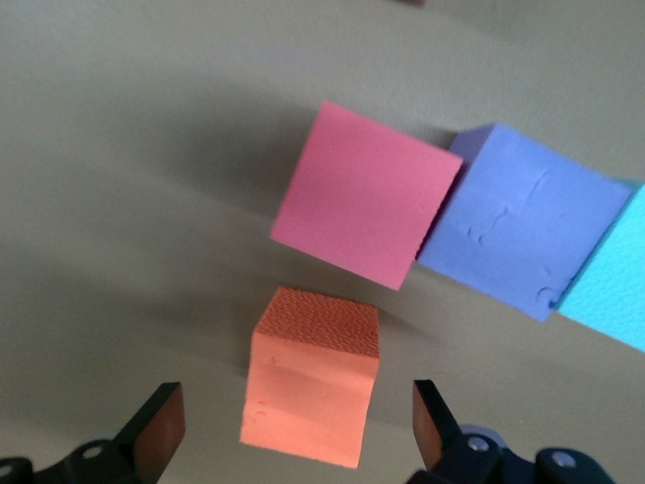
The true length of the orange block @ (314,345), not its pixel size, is 8.2 cm.
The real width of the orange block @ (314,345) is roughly 5.7 cm.
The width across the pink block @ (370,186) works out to 5.8 cm.
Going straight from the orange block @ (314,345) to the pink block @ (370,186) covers 7.6 cm.
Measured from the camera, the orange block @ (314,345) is 17.8 cm away.
